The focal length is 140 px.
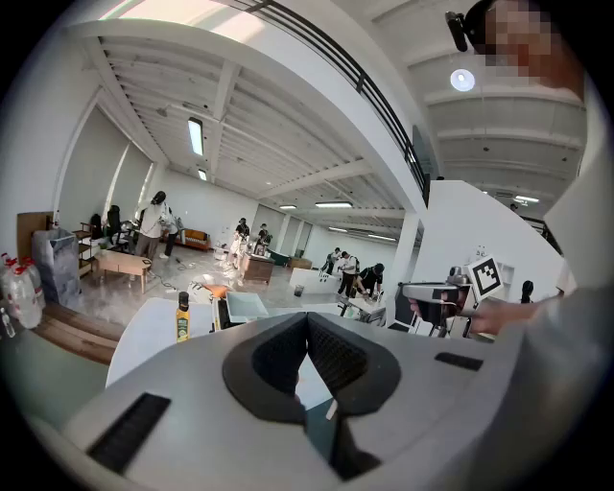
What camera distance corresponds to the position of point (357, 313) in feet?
5.755

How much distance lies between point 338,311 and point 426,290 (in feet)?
5.439

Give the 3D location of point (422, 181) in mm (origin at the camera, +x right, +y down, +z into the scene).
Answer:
(3039, -1610, 3008)

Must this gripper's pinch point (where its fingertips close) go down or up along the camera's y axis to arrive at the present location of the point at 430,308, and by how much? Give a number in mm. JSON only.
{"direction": "down", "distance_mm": 66}

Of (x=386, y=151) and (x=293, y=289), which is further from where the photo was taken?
(x=293, y=289)

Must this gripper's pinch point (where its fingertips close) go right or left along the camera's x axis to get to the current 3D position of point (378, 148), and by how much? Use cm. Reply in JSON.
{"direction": "right", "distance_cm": 80.7}

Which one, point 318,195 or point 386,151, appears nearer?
point 386,151

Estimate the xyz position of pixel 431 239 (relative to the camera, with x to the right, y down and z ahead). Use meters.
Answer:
(2.993, -0.095, 2.830)

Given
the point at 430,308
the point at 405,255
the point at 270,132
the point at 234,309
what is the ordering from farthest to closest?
1. the point at 405,255
2. the point at 270,132
3. the point at 234,309
4. the point at 430,308

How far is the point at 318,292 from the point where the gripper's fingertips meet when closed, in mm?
4718

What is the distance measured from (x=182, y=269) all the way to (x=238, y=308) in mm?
3490

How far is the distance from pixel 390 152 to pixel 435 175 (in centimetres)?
336.3

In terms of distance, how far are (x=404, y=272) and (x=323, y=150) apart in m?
2.650

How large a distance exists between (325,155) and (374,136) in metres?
0.992

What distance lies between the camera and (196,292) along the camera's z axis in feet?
5.507

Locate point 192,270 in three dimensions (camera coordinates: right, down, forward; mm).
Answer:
(-2828, 691, 3033)

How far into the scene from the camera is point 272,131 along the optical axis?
5.991ft

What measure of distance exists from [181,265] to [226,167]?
9.644 feet

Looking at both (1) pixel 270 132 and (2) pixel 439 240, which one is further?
(2) pixel 439 240

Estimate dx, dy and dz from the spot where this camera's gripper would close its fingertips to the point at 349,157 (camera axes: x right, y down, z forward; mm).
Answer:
(674, -1393, 1911)

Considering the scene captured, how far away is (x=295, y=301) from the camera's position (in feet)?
11.147

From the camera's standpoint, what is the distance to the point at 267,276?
3.954 m

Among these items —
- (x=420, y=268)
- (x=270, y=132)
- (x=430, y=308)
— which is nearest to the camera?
(x=430, y=308)

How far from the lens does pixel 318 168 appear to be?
260.6 cm

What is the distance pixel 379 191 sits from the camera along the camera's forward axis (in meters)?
2.709

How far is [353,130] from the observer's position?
1173 mm

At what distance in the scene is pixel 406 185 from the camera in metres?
1.920
